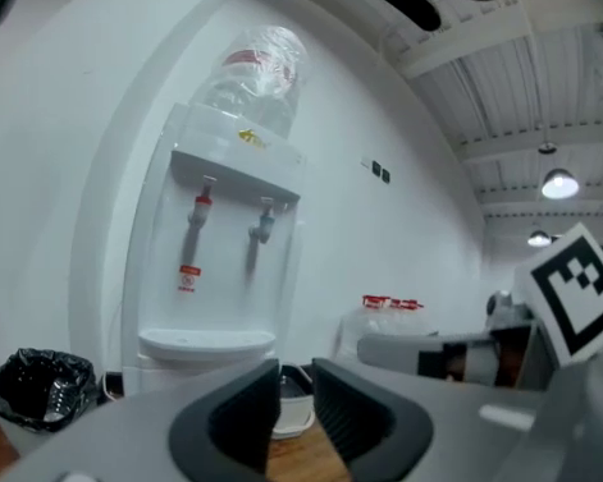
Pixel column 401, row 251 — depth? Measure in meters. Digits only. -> 1.417
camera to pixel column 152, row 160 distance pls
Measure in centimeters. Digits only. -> 23.2
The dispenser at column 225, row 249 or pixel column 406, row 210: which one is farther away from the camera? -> pixel column 406, row 210
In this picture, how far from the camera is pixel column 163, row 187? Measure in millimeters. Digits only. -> 245
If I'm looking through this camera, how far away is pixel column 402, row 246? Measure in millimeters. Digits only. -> 1430
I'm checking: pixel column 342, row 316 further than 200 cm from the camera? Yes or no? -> No
